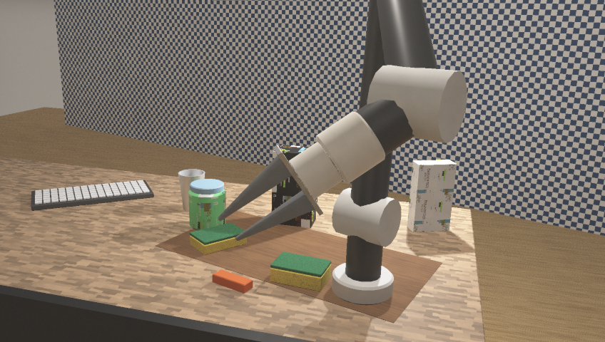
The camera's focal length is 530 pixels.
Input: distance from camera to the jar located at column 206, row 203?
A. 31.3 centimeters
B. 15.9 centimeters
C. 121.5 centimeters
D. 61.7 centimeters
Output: C. 121.5 centimeters
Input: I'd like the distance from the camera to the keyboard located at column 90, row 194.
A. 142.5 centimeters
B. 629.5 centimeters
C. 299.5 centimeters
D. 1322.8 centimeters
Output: A. 142.5 centimeters
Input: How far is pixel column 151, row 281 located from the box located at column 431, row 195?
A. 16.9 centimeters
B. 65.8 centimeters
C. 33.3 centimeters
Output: B. 65.8 centimeters
